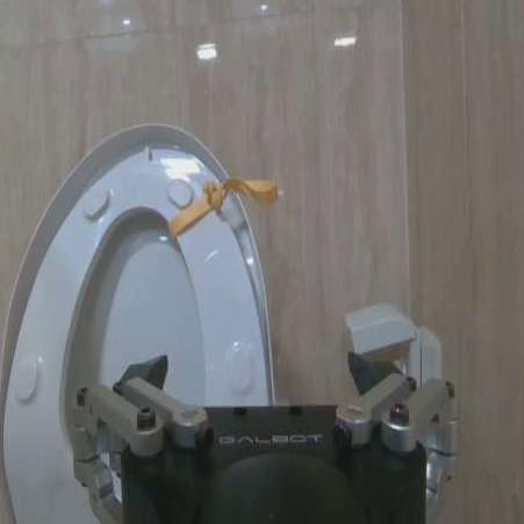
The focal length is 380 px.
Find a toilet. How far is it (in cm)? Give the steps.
Location: (114, 294)
Edge pixels: (6, 333), (266, 311)
Apparent span = √((266 - 6)² + (333 - 311)²) = 261 px
True span ≈ 36.0 cm
Depth = focal length × true span / apparent span = 380 × 36.0 / 261 = 52.4 cm
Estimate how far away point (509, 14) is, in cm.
44.4
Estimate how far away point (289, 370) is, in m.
0.81
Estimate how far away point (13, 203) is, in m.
0.87
